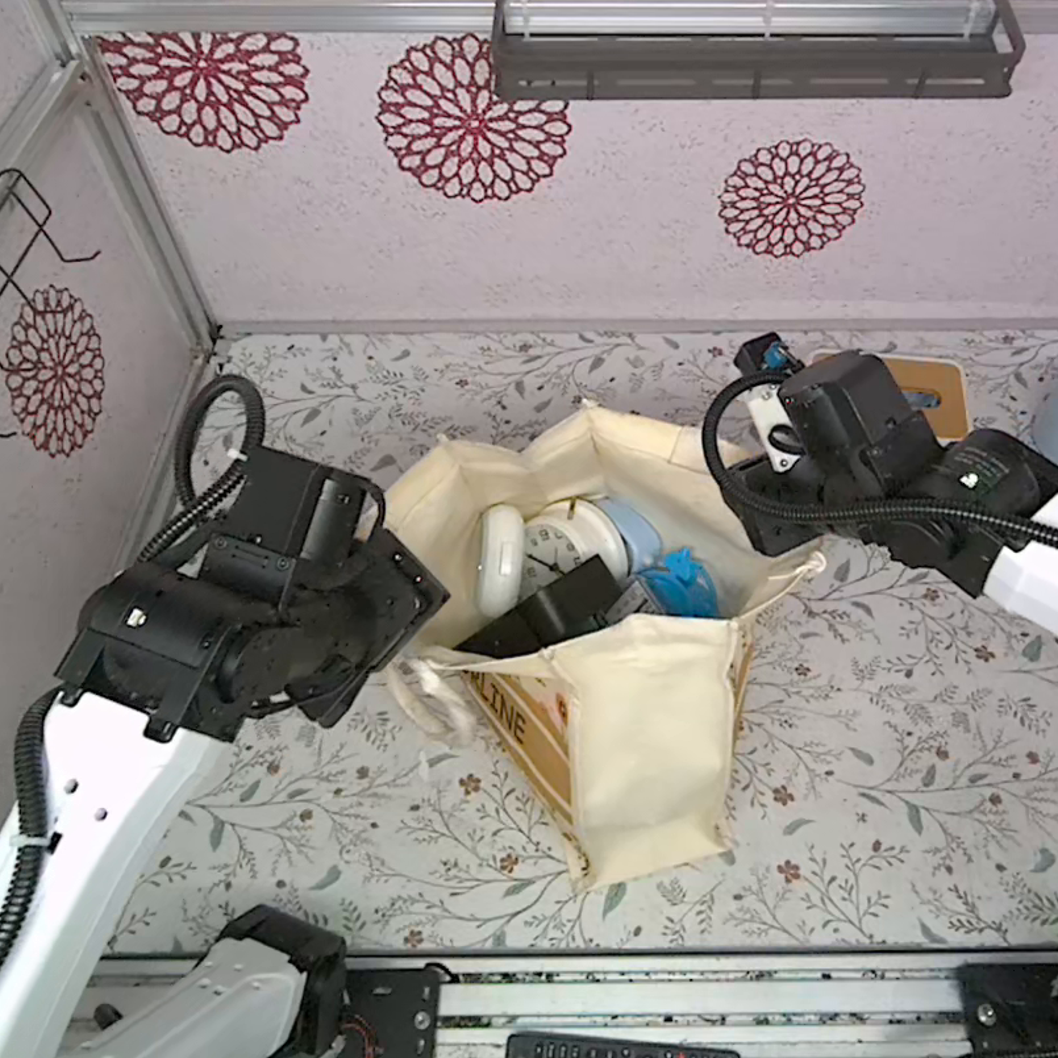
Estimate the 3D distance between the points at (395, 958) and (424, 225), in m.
0.758
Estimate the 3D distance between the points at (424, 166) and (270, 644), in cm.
74.3
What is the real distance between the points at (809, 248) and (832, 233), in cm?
3.2
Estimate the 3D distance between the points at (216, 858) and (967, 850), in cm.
64.3
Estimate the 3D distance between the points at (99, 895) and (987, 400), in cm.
101.8
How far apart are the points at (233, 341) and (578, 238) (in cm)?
46.0
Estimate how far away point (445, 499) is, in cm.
77.5
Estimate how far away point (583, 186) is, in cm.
112.2
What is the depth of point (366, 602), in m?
0.619
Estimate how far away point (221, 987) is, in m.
0.592
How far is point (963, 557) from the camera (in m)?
0.531
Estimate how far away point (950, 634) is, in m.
0.967
